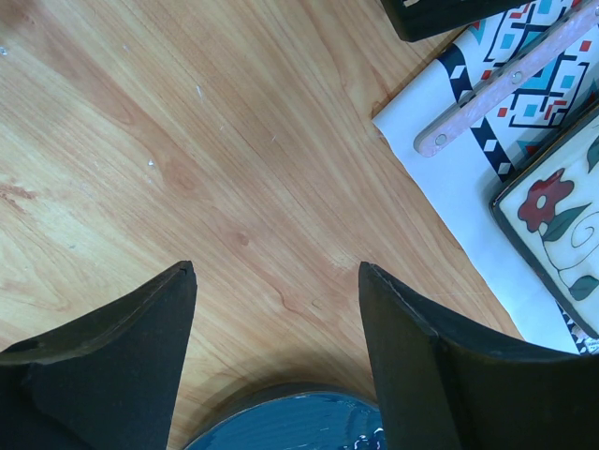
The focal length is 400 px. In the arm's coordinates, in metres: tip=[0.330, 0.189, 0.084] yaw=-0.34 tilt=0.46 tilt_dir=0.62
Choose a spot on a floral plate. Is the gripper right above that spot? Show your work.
Floral plate: at (587, 211)
Spot straight below the gripper: (232, 196)
Error right in the image ≈ 0.227 m
Error up in the image ≈ -0.032 m
Image right, in the arm's axes = (cos(yaw), sin(yaw)) = (cos(-0.34), sin(-0.34)) = (0.943, -0.333)
Image up, in the arm's axes = (-sin(yaw), cos(yaw)) = (0.333, 0.943)
Move = error right * image right + error up * image up = 0.227 * (0.943, -0.333) + (-0.032) * (0.333, 0.943) = (0.203, -0.106) m
Target = tip + move = (0.330, 0.189) + (0.203, -0.106) = (0.533, 0.083) m
Length of the move = sqrt(0.203^2 + (-0.106)^2) = 0.229 m
Lined up (within 0.02 m)? 0.229 >= 0.02, so no
